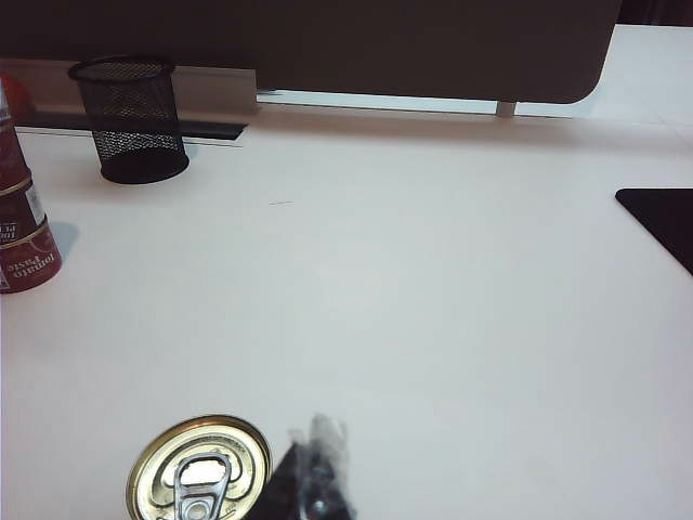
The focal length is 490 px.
Q: How far away from the viewer does the surface at (480,31) sit in millimeters? Number only.
A: 593
Q: Give me the depth of the surface at (551,39). (in millimeters) Number only.
A: 589
Q: i need the depth for the surface at (538,254)
(in millimeters) Number only.
A: 387
Q: Tell me the distance between the camera and the surface at (663,150). (in millimeters) Number only.
A: 568
Q: Estimate depth: the surface at (347,198). (in millimeters) Number only.
A: 459
